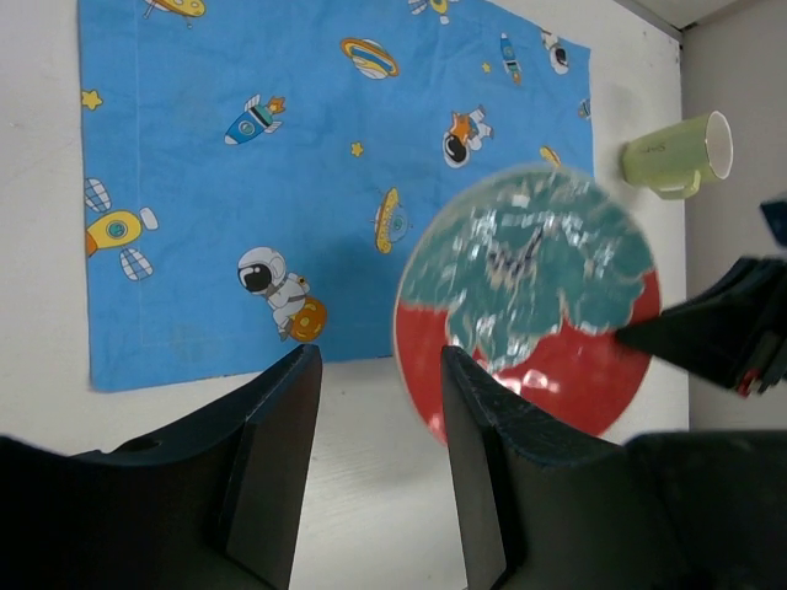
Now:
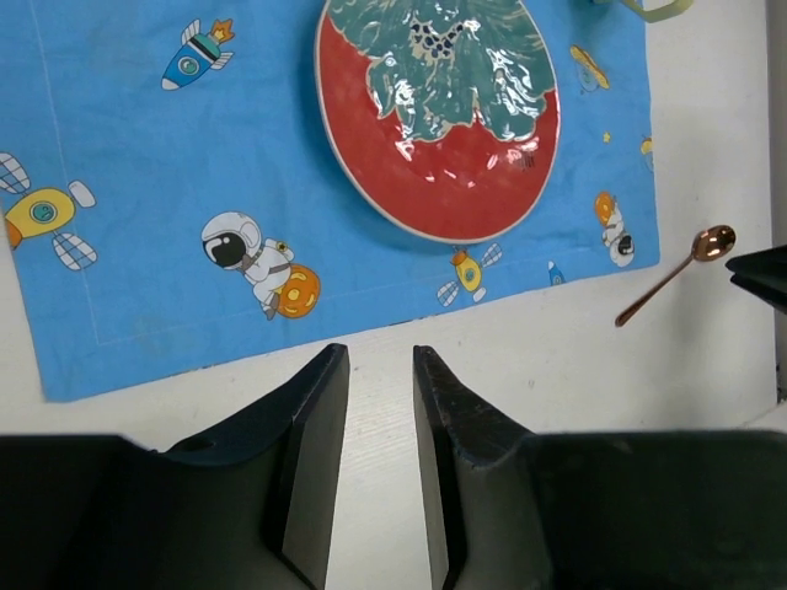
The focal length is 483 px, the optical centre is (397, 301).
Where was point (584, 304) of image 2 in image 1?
hidden
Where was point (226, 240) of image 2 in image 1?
[257, 269]
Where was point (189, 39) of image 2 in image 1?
[250, 108]
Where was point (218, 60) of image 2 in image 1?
[270, 126]
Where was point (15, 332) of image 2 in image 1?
[76, 326]
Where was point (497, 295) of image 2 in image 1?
hidden
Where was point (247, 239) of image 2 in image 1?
[274, 270]
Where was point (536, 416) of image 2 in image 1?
hidden
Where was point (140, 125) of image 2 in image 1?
[203, 169]
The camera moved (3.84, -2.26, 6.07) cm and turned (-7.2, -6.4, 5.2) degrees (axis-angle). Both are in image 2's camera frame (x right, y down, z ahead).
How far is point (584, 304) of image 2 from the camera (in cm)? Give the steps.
Same point in image 1: hidden, so can't triangulate
Estimated depth ≈ 46.6 cm
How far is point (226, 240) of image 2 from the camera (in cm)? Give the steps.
Same point in image 1: (257, 269)
Lens distortion: small
Without the rotation = (257, 269) rotated by (7.2, 6.4, -5.2) degrees = (307, 219)
Parallax in x = 307 - 226 = 81 px
Pixels from centre = 307 - 397 = -90 px
Depth = (focal length * move right - pixels from centre * move ahead) / parallax = (483 * 3.84 - (-90) * 6.07) / 81 = (1854.72 - (-546.3)) / 81 = 2401.02 / 81 = 29.6 cm
